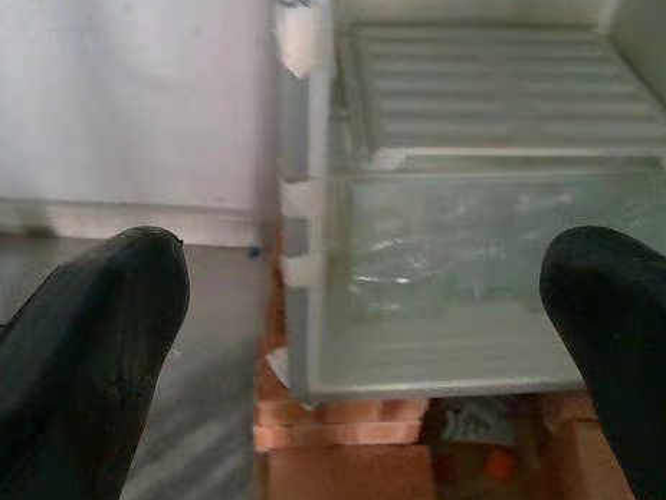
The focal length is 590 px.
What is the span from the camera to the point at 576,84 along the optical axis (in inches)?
22.94

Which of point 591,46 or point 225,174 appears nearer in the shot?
point 591,46

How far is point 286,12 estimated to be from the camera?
0.314 m

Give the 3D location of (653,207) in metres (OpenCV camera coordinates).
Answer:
(0.315, -0.042, 0.575)

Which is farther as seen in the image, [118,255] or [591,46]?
[591,46]

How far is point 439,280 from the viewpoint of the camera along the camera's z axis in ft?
2.149

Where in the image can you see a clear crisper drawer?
(496, 237)

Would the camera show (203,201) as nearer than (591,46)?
No

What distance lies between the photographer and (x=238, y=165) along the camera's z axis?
3.042 feet

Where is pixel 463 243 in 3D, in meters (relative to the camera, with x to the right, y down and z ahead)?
(0.135, -0.007, 0.611)

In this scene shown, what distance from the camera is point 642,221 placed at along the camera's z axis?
0.591 m

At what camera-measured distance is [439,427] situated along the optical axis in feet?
2.774

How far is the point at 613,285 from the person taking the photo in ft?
0.273

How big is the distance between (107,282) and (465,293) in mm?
627

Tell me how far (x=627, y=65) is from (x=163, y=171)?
0.680 m

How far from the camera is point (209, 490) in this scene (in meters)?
0.786

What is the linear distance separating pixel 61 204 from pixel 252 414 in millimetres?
490

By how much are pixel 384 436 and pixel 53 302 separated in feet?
2.366
